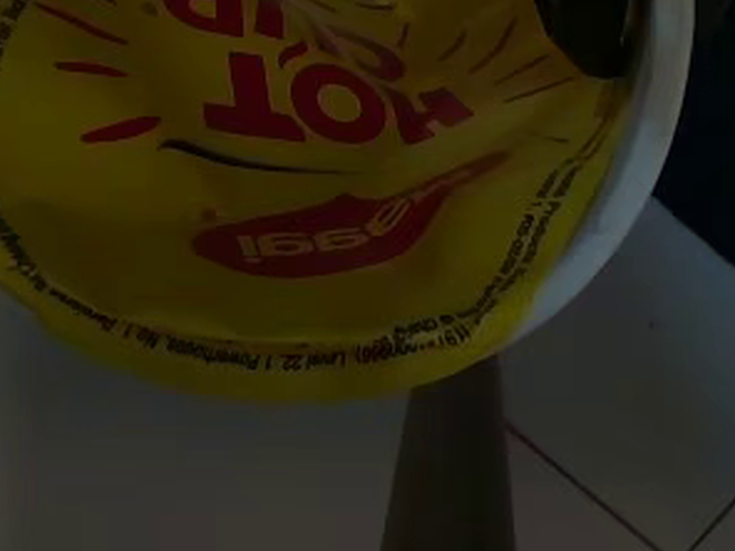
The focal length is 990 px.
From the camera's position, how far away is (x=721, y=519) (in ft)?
2.187

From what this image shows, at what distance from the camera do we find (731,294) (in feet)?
2.087

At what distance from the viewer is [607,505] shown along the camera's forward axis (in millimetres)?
685

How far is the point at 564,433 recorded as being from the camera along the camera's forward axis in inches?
26.89

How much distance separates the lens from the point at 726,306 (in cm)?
63.9

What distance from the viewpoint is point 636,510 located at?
680 millimetres

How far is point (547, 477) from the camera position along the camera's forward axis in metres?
0.692
